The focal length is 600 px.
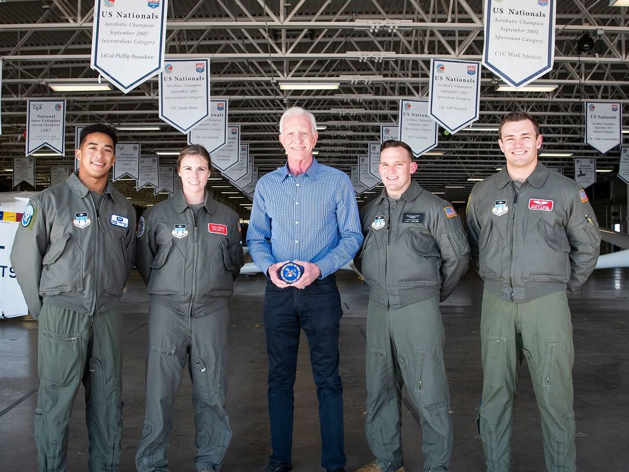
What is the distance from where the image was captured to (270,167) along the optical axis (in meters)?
37.4

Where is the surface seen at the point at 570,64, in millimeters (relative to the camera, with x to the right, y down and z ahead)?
(7118, -4772, 17155)

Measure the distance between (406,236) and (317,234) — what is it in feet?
1.46

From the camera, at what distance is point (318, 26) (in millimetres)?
12257

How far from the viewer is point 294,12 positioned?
11.2m

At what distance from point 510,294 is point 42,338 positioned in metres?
2.24

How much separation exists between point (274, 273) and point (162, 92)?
8570 mm

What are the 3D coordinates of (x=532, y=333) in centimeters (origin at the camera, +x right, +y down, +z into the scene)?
(103, 46, 287)

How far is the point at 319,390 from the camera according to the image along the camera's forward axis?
3040mm

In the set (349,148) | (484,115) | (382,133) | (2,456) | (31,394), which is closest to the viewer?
(2,456)

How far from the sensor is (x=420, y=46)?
1501 cm

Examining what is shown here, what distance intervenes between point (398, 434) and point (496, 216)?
3.99 ft

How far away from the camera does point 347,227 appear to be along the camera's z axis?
3067 mm

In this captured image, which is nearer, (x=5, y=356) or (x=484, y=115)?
(x=5, y=356)

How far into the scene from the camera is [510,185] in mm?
3009

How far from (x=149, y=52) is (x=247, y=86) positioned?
12.5m

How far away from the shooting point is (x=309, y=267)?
9.27 ft

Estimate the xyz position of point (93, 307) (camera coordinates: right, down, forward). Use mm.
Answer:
(-1043, 339, 2767)

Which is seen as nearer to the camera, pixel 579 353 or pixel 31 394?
pixel 31 394

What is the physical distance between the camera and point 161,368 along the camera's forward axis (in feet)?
9.51

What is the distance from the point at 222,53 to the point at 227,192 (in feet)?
125

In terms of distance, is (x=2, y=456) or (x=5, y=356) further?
(x=5, y=356)

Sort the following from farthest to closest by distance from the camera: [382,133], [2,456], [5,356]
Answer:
1. [382,133]
2. [5,356]
3. [2,456]
